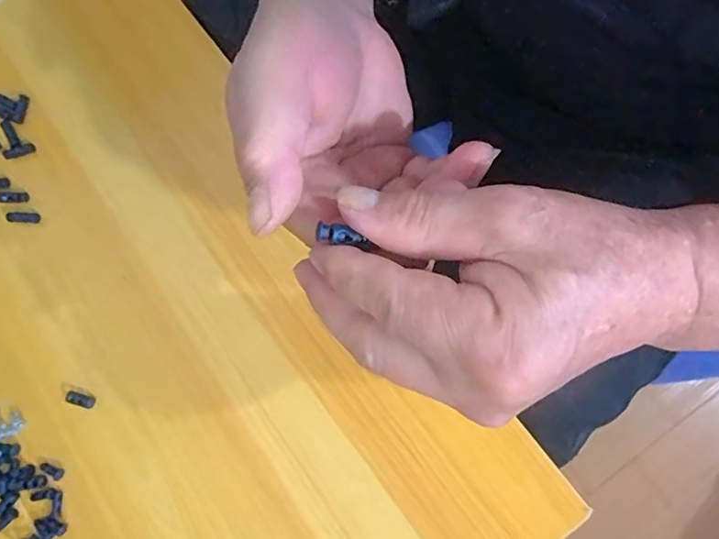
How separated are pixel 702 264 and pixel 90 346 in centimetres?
37.4

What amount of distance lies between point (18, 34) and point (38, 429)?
0.328 meters

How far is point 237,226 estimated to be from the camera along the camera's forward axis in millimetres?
387

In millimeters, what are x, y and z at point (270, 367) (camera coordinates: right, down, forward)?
(-60, 66, 356)

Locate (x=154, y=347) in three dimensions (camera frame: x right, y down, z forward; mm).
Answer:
(-144, 55, 372)

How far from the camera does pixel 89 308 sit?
38.3cm

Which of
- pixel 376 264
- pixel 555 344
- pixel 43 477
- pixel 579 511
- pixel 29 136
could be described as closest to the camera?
pixel 555 344

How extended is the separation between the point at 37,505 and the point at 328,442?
0.655 feet

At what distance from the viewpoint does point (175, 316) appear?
37.5 cm

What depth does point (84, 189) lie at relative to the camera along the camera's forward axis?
413mm

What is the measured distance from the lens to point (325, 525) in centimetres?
32.9

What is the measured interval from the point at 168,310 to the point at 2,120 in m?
0.212

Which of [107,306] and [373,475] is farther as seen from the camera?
[107,306]

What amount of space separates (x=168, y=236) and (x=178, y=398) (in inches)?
4.69

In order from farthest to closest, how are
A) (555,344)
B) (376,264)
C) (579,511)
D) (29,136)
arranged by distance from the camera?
1. (29,136)
2. (579,511)
3. (376,264)
4. (555,344)

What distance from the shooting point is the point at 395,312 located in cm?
16.5

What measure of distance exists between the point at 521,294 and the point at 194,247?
0.291 m

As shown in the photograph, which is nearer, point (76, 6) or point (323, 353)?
point (323, 353)

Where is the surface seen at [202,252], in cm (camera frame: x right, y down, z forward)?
(-11.6, -1.2, 38.7)

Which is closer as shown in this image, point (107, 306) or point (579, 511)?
point (579, 511)

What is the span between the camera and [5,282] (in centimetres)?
39.7

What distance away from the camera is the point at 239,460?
0.345 meters

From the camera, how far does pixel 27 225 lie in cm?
40.5
